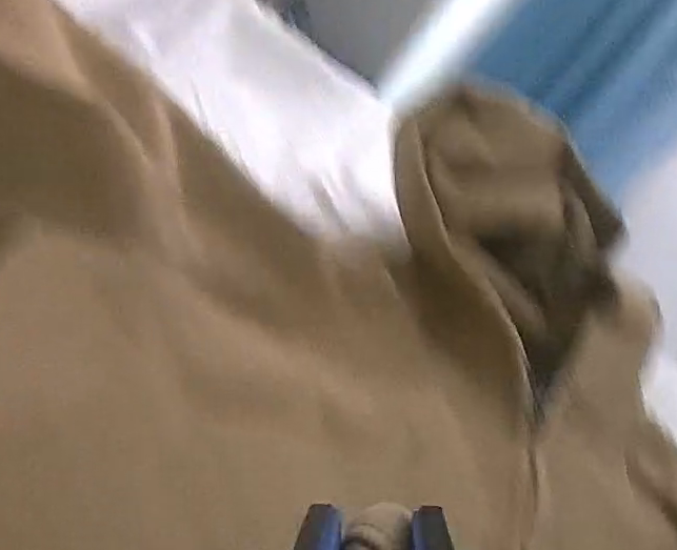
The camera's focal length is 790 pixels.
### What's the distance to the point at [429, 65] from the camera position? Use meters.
About 1.719 meters.

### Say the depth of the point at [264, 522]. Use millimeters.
Looks like 319 millimeters.

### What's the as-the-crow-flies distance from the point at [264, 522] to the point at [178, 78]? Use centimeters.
Looks like 46.7 centimeters.

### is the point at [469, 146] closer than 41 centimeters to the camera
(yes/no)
no

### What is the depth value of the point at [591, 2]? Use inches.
Looks like 81.8 inches.

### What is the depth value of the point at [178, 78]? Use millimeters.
The point at [178, 78] sits about 678 millimeters away.

